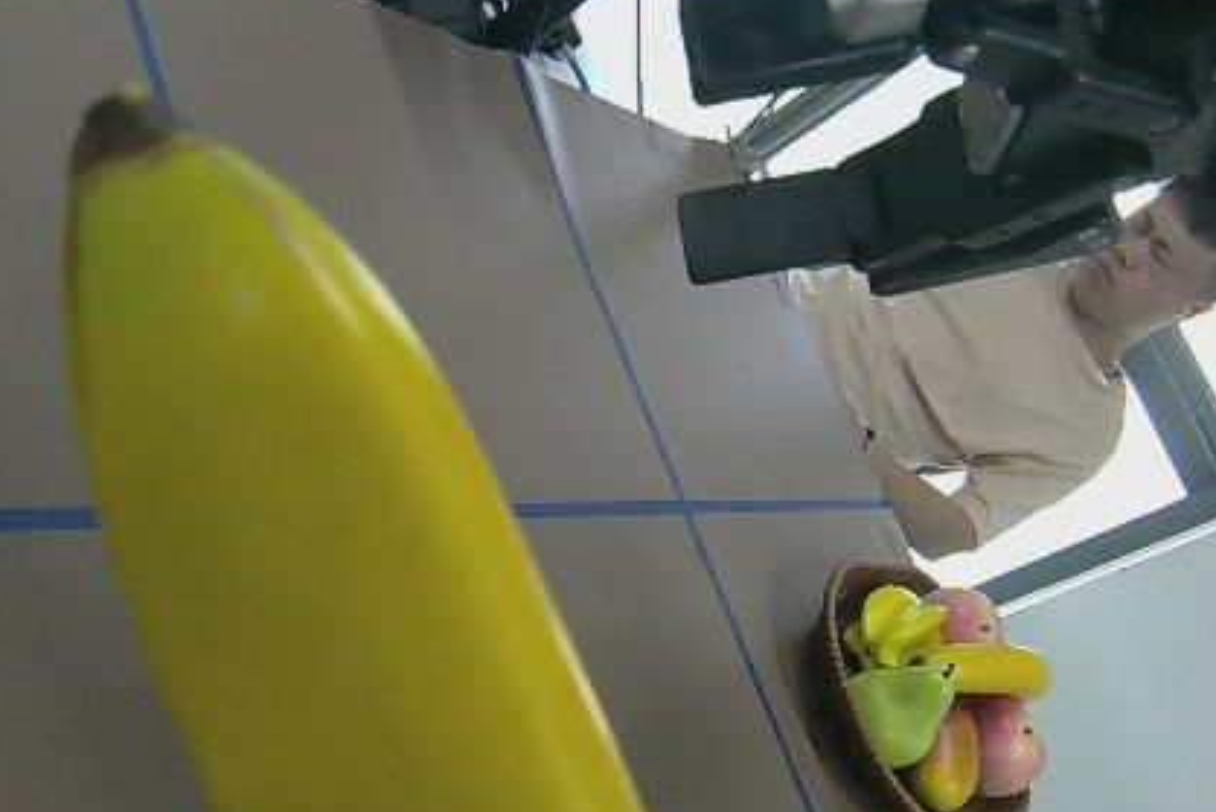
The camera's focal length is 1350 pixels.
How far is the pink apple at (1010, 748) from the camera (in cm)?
105.5
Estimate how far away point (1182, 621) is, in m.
2.135
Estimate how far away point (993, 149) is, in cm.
26.3
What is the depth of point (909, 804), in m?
0.994
